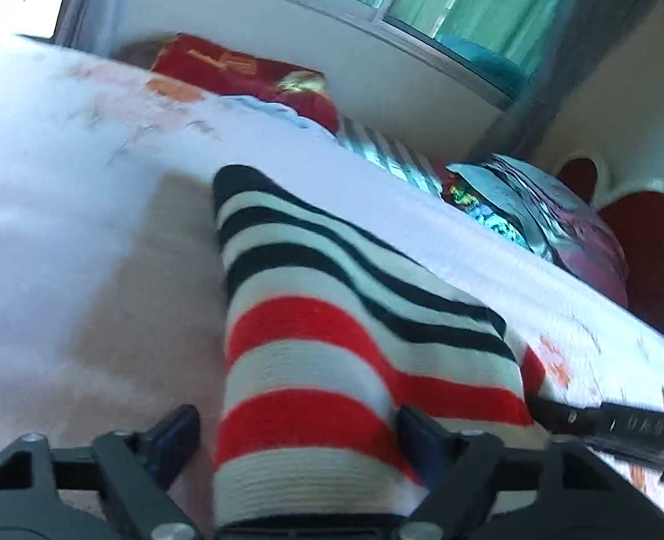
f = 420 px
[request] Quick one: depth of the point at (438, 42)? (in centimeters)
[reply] About 165.2cm from the camera.
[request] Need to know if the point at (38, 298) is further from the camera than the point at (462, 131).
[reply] no
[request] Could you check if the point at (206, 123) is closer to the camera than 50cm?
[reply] yes
